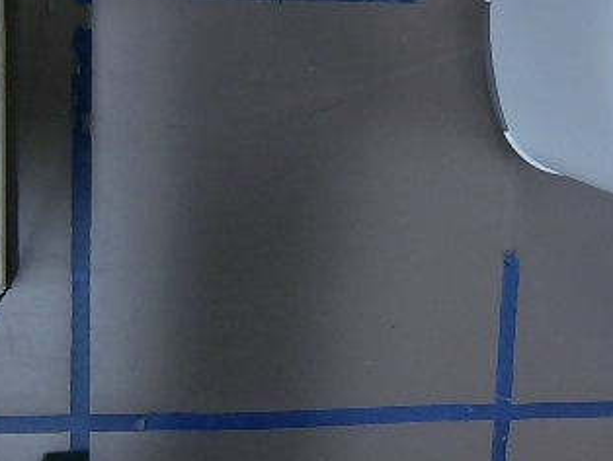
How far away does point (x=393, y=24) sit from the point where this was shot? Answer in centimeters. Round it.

The camera is separated from point (x=393, y=24) by 48 cm.

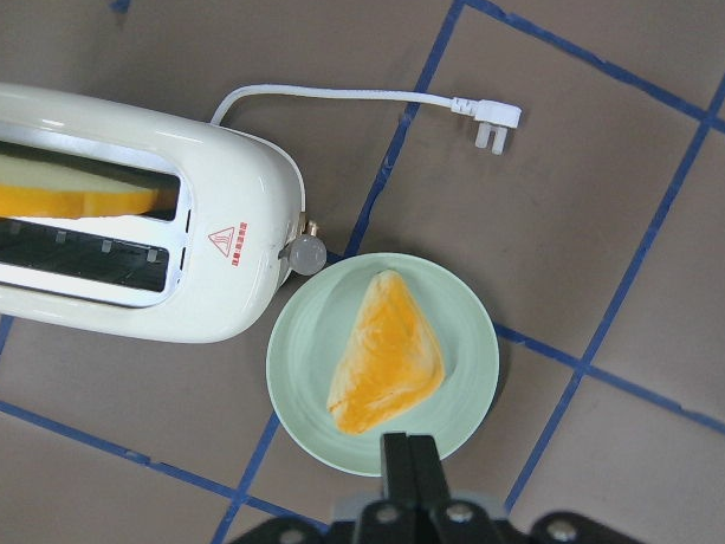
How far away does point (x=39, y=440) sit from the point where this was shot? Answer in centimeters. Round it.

The camera is separated from point (x=39, y=440) by 49 cm.

